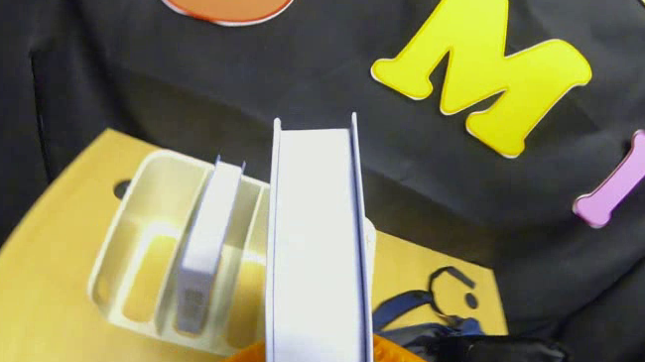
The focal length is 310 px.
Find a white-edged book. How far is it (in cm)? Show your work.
Location: (319, 302)
Edge pixels: (266, 303), (369, 300)
Span in the image = sqrt((369 - 266)^2 + (303 - 300)^2) = 103 px
True span ≈ 3.9 cm
Depth = focal length * true span / span in the image = 310 * 3.9 / 103 = 11.7 cm
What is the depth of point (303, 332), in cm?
10.8
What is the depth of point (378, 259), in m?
0.68
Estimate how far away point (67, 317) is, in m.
0.32
